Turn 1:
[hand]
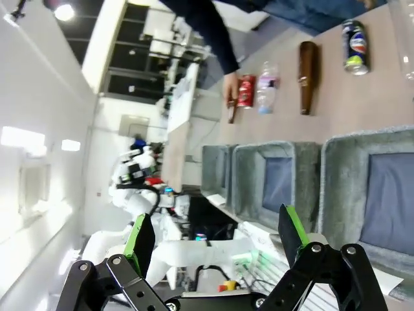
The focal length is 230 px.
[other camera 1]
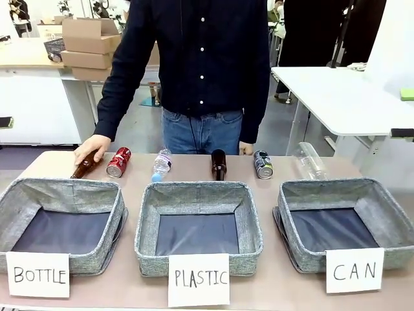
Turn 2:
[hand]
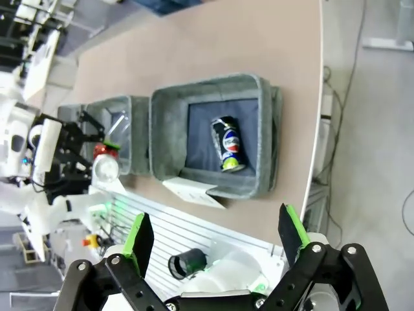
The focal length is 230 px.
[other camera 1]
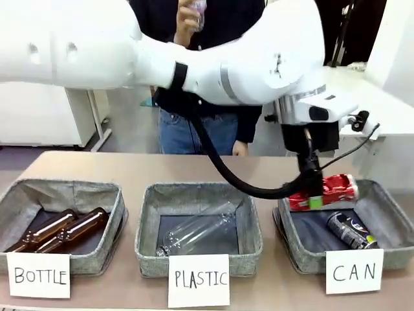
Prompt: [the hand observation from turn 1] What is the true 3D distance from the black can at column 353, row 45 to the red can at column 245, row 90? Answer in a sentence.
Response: The straight-line distance between the black can at column 353, row 45 and the red can at column 245, row 90 is 516 mm.

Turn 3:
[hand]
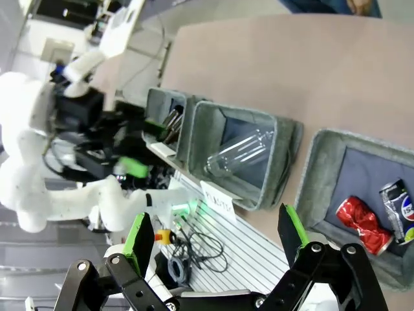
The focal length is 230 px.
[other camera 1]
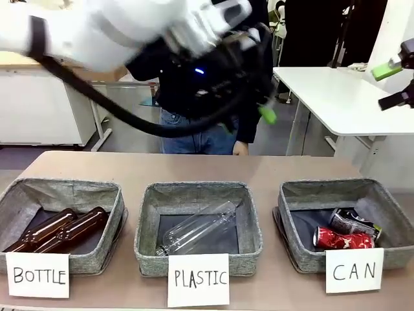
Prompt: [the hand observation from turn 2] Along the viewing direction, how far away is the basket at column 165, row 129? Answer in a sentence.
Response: The distance between the lens and the basket at column 165, row 129 is 585 mm.

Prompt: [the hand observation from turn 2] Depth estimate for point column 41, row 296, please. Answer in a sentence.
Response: Along the camera's viewing axis, point column 41, row 296 is 2713 mm out.

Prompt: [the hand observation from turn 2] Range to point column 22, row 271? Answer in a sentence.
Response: The distance between the lens and point column 22, row 271 is 3001 mm.

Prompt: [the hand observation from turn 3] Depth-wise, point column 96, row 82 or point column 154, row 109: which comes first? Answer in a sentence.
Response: Between point column 154, row 109 and point column 96, row 82, the nearer to the camera turns out to be point column 154, row 109.

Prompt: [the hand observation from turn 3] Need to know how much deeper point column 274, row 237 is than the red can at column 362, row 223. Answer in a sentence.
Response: Point column 274, row 237 is farther from the camera than the red can at column 362, row 223 by 201 mm.

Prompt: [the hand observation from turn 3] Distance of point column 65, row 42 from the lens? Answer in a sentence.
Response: The distance from the camera to point column 65, row 42 comes out to 4463 mm.

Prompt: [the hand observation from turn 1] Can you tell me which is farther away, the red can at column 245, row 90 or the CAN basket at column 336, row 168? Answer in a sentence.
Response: Of the red can at column 245, row 90 and the CAN basket at column 336, row 168, the one with the larger depth is the red can.

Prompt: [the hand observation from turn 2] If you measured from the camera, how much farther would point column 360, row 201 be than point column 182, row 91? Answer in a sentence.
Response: The additional distance from the camera to point column 360, row 201, beyond point column 182, row 91, is 465 mm.

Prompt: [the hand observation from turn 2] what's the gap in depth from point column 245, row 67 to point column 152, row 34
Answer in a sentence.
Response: With point column 245, row 67 set to zero depth, point column 152, row 34 sits at 208 mm.

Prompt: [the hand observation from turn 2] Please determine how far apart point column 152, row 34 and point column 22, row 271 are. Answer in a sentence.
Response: The distance separating point column 152, row 34 and point column 22, row 271 is roughly 4627 mm.

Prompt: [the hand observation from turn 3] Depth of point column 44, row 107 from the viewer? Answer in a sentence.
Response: Point column 44, row 107 sits 276 mm from the camera.

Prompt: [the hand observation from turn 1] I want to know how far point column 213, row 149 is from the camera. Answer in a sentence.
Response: Point column 213, row 149 appears at a camera distance of 1013 mm.

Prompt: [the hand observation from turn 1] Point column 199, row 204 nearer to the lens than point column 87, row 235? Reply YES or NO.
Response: YES.

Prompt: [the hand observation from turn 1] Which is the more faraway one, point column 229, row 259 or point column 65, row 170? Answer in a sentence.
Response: For point column 229, row 259 versus point column 65, row 170, the deeper object is point column 65, row 170.

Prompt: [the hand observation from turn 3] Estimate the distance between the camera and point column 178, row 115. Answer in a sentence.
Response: Measured from the camera, point column 178, row 115 is 863 mm away.

